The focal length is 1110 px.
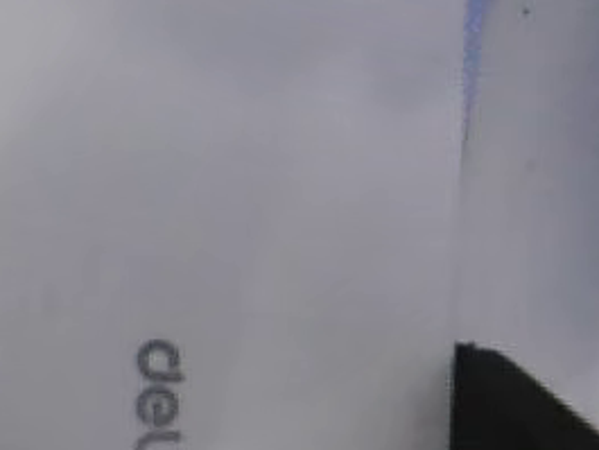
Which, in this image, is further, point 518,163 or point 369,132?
point 518,163

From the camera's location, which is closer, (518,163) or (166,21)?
(166,21)

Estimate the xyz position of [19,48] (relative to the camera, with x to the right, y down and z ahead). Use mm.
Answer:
(-26, -16, 100)

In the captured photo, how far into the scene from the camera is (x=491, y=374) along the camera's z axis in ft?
0.372

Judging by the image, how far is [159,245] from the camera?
10.5 cm

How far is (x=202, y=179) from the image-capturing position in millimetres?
104

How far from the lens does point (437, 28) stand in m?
0.105

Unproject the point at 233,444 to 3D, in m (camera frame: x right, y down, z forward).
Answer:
(-0.007, 0.022, 0.110)

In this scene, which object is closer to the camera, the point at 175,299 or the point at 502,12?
the point at 175,299

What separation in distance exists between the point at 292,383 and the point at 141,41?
3.6 centimetres

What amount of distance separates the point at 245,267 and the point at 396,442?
0.024 metres

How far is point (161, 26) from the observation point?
0.331 ft

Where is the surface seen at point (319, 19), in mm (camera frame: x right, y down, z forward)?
(2, -19, 103)

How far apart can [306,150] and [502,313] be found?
82 mm

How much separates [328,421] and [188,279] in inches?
0.80

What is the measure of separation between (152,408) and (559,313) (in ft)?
0.298

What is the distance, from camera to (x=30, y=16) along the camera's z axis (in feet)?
0.325

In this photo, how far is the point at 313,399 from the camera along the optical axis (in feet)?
0.363

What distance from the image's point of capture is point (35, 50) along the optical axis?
0.100 meters

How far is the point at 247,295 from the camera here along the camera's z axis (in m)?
0.107

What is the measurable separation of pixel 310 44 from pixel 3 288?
1.46 inches
